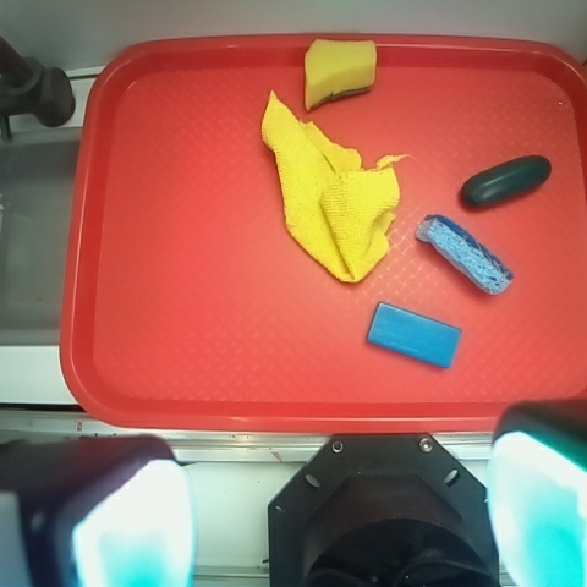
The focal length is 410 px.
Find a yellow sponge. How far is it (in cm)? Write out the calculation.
Location: (338, 71)
Edges: (305, 75), (374, 75)
Size in the image = 374 − 305 = 69 px
Physical size ≈ 5.3 cm
Depth = focal length × physical size / size in the image = 410 × 5.3 / 69 = 31.5 cm
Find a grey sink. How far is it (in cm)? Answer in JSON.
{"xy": [22, 245], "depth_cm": 30.2}
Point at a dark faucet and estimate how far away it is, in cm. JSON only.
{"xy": [22, 87], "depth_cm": 27.3}
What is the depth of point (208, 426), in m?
0.277
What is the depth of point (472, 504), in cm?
25.2
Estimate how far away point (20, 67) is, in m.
0.262
